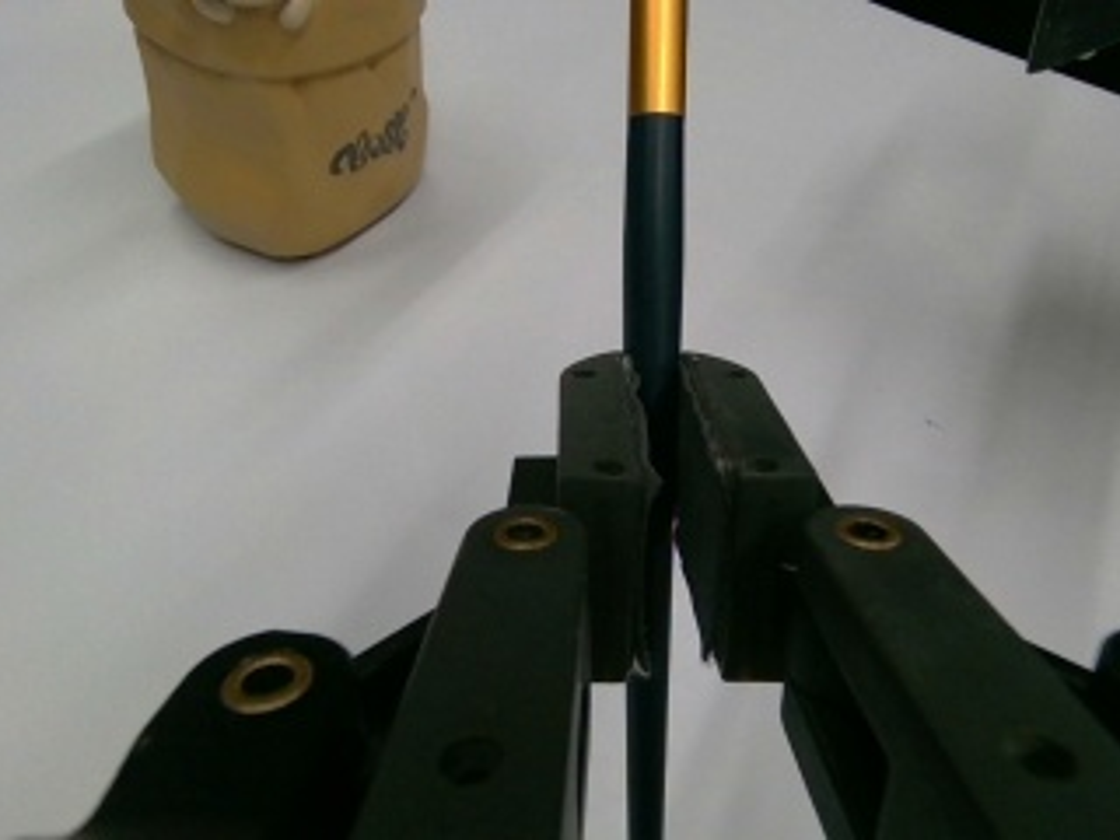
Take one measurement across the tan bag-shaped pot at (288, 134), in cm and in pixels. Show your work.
Physical size ~ 7.7 cm
Edges: (152, 129), (425, 129)
Size in the image = 425 - 152 = 273 px
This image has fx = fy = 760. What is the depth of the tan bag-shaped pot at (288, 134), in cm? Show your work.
Depth = focal length * physical size / size in the image = 760 * 7.7 / 273 = 21.4 cm
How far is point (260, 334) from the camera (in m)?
0.219
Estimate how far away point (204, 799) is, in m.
0.049
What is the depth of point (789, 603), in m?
0.082
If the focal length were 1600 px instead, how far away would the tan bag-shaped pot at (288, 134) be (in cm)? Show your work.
Depth = focal length * physical size / size in the image = 1600 * 7.7 / 273 = 45.1 cm
